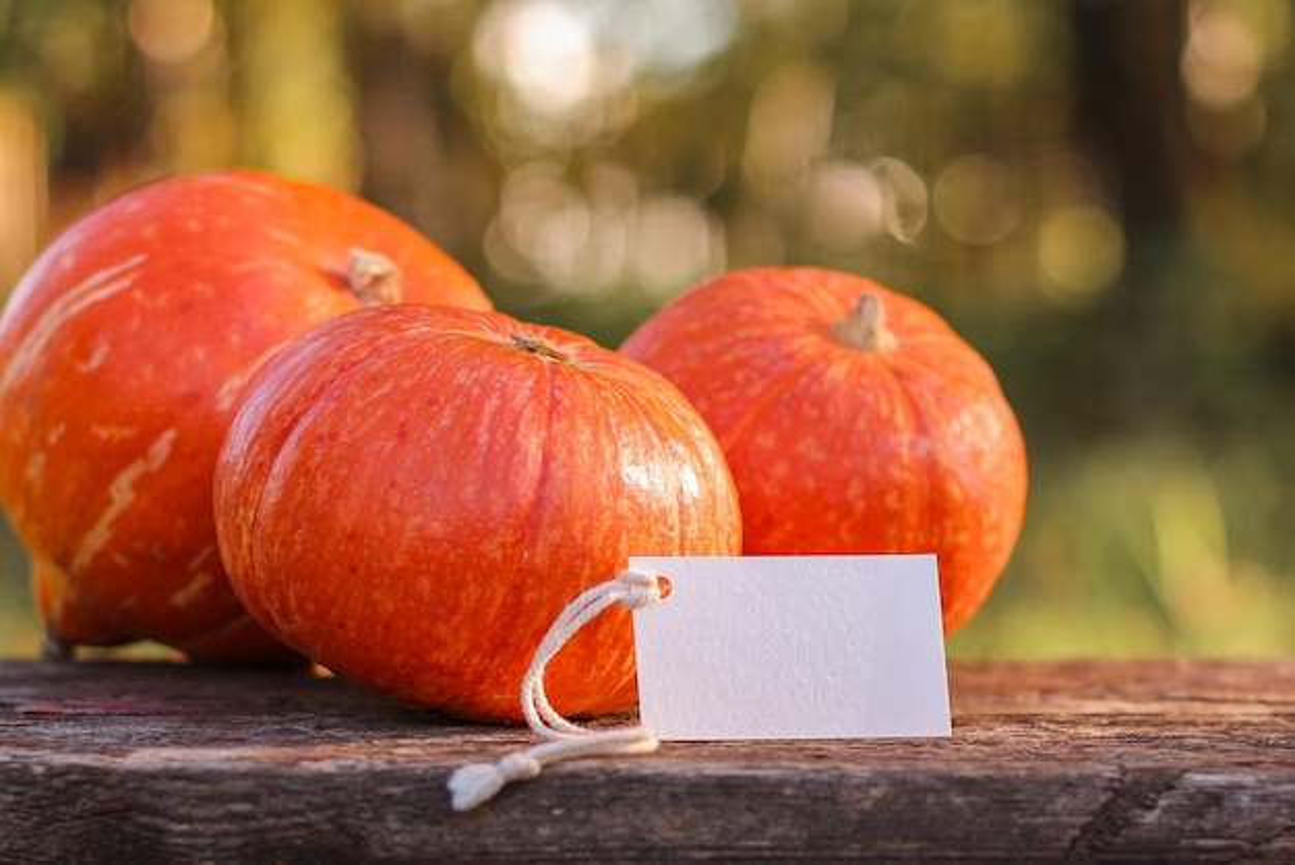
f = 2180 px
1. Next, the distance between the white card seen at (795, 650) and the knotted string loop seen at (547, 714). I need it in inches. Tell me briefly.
About 3.0 in apart.
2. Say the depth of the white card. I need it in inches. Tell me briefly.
Roughly 24.5 in from the viewpoint.
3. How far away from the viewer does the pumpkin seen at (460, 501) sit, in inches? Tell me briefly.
Approximately 24.2 in.
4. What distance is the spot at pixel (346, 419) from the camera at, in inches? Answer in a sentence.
I'd say 24.6 in.
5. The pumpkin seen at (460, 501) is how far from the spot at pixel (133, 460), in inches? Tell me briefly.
6.7 in or so.
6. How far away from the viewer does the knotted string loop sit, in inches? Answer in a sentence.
It's about 23.5 in away.
